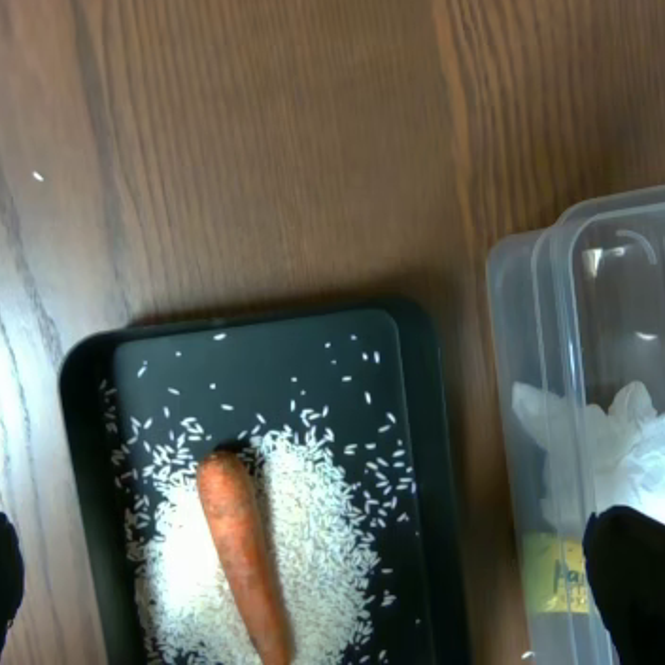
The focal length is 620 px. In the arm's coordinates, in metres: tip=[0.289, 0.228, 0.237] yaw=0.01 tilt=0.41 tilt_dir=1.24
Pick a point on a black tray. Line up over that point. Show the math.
Black tray: pixel (271, 350)
Where the gripper would land: (233, 354)
Offset right in the picture ≈ 0.020 m
Offset up in the picture ≈ 0.003 m
Picture right, in the arm's axes = (cos(yaw), sin(yaw)) = (cos(0.01), sin(0.01)) = (1.000, 0.010)
Picture up, in the arm's axes = (-sin(yaw), cos(yaw)) = (-0.010, 1.000)
Move = offset right × picture right + offset up × picture up = 0.020 × (1.000, 0.010) + 0.003 × (-0.010, 1.000) = (0.020, 0.003) m
Target = tip + move = (0.289, 0.228) + (0.020, 0.003) = (0.309, 0.231) m
Distance to move = √(0.020² + 0.003²) = 0.02022 m
Already lined up (within 0.02 m)? 0.02022 ≥ 0.02, so no
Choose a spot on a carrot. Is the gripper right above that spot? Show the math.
Carrot: pixel (225, 488)
Where the gripper would land: (233, 354)
Offset right in the picture ≈ -0.005 m
Offset up in the picture ≈ -0.067 m
Picture right, in the arm's axes = (cos(yaw), sin(yaw)) = (cos(0.01), sin(0.01)) = (1.000, 0.010)
Picture up, in the arm's axes = (-sin(yaw), cos(yaw)) = (-0.010, 1.000)
Move = offset right × picture right + offset up × picture up = -0.005 × (1.000, 0.010) + (-0.067) × (-0.010, 1.000) = (-0.004, -0.067) m
Target = tip + move = (0.289, 0.228) + (-0.004, -0.067) = (0.285, 0.161) m
Distance to move = √((-0.004)² + (-0.067)²) = 0.067 m
Lined up (within 0.02 m)? 0.067 ≥ 0.02, so no
